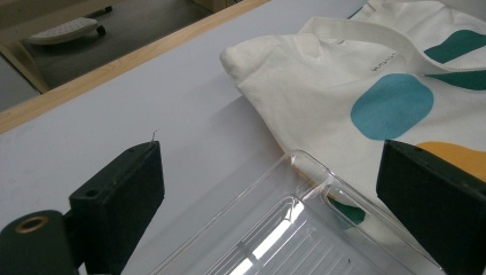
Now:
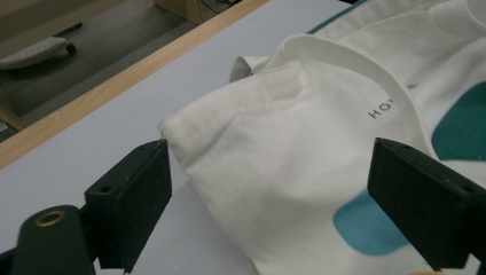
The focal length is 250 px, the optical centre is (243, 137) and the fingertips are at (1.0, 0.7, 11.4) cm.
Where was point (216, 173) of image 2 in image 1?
[263, 81]
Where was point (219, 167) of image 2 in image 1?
[266, 77]
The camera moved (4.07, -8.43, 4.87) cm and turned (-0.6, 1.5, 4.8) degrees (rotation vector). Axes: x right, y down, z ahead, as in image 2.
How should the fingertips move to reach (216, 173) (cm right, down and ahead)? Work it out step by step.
Same point in image 1: (263, 81)
Lens distortion: small
Corrected for the turn = (263, 81) rotated by (0.6, -1.5, -4.8) degrees = (252, 77)
Disparity in y = 77 − 173 = -96 px
Pixels from centre = 77 − 137 = -60 px
Depth = (focal length × move down − pixels from centre × move ahead) ÷ disparity = (250 × (-8.43) − (-60) × 4.87) ÷ (-96) = (-2107.5 − (-292.2)) ÷ (-96) = -1815.3 ÷ (-96) = 18.9 cm
Right of the camera = (x − centre x) × depth ÷ focal length = (216 − 243) × 18.9 ÷ 250 = -2.0 cm
Down from the camera = (y − centre y) × depth ÷ focal length = (173 − 137) × 18.9 ÷ 250 = 2.7 cm
Offset = (right, down, depth) − fingertips = (-2.0, 2.7, 18.9) − (1.0, 0.7, 11.4) = (-3.0, 2.0, 7.5) cm
Between the fingers? no
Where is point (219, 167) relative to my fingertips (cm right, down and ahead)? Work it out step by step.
Same point in image 1: (266, 77)
Lens distortion: small
Corrected for the turn = (266, 77) rotated by (0.6, -1.5, -4.8) degrees = (254, 73)
Disparity in y = 73 − 167 = -94 px
Pixels from centre = 73 − 137 = -64 px
Depth = (focal length × move down − pixels from centre × move ahead) ÷ disparity = (250 × (-8.43) − (-64) × 4.87) ÷ (-94) = (-2107.5 − (-311.68)) ÷ (-94) = -1795.82 ÷ (-94) = 19.1 cm
Right of the camera = (x − centre x) × depth ÷ focal length = (219 − 243) × 19.1 ÷ 250 = -1.8 cm
Down from the camera = (y − centre y) × depth ÷ focal length = (167 − 137) × 19.1 ÷ 250 = 2.3 cm
Offset = (right, down, depth) − fingertips = (-1.8, 2.3, 19.1) − (1.0, 0.7, 11.4) = (-2.8, 1.6, 7.7) cm
Between the fingers? no
